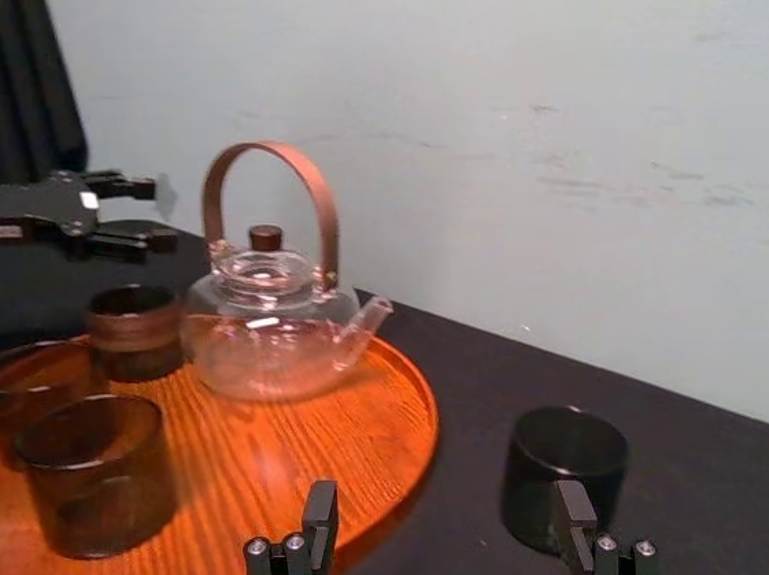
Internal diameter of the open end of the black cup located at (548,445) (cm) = 6.3
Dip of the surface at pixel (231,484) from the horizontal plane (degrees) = 1
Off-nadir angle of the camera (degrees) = 70
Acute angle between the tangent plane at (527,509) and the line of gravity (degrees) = 0
